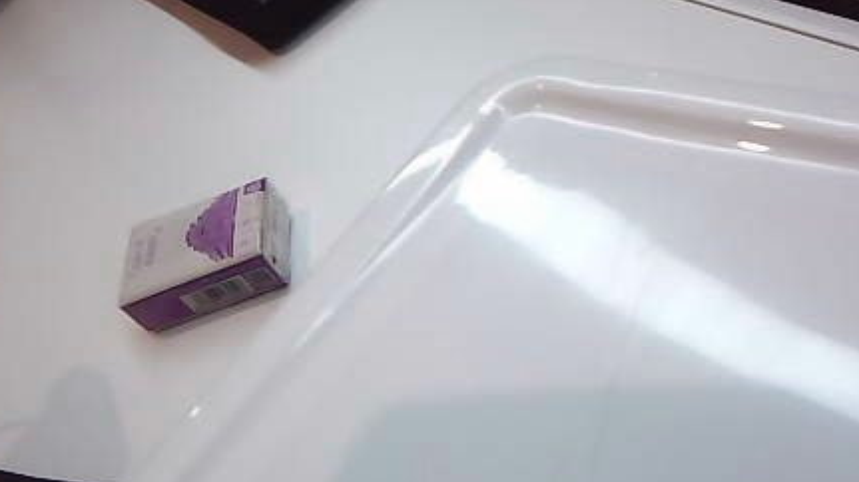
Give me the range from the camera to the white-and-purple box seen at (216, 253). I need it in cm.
Roughly 40.2 cm from the viewpoint.
